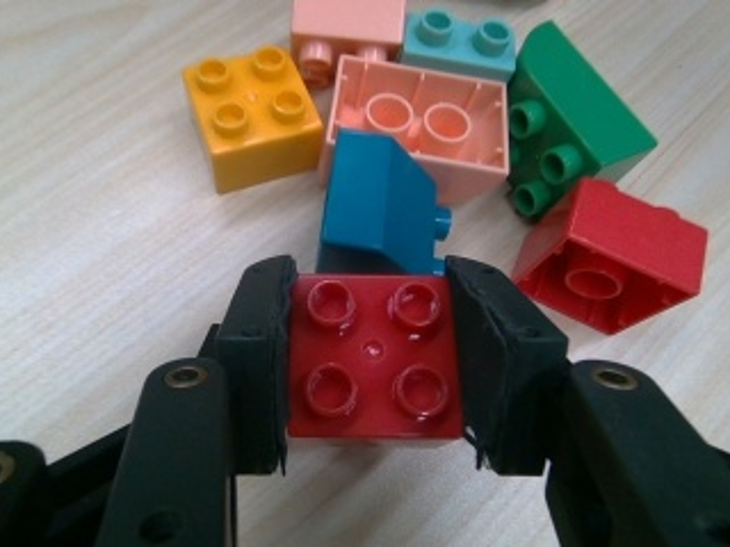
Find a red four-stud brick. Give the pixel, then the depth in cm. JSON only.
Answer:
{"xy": [372, 361], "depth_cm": 8.7}

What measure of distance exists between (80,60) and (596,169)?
0.159 m

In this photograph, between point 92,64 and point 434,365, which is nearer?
point 434,365

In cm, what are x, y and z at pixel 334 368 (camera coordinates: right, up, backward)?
(-0.5, -1.6, -8.3)

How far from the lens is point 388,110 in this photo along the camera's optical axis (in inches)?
5.48

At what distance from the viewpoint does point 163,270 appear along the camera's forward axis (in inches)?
5.13

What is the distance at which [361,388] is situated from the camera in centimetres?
8.5

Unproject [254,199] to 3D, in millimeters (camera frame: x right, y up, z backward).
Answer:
(-33, 22, -143)

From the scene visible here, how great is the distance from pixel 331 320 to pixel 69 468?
4.4 cm

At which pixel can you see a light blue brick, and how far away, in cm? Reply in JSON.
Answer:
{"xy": [459, 42], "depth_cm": 14.1}

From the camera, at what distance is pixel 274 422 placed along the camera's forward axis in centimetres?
7.4

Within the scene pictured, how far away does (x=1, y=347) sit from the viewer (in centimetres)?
11.6

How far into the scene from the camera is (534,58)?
13.9cm

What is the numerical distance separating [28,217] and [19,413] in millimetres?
54

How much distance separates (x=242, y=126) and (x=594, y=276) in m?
0.098

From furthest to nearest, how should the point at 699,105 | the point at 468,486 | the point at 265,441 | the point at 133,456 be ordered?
the point at 699,105 → the point at 468,486 → the point at 265,441 → the point at 133,456

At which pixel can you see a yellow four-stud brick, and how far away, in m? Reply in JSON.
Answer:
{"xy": [254, 112], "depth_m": 0.132}

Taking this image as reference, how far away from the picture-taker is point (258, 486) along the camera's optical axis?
0.112m

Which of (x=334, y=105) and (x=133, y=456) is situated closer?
(x=133, y=456)

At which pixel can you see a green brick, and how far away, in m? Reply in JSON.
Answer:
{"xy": [571, 121], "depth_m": 0.131}

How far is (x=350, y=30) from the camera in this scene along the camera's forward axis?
0.450 feet

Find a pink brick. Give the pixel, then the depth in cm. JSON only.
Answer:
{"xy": [425, 126], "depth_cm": 13.4}
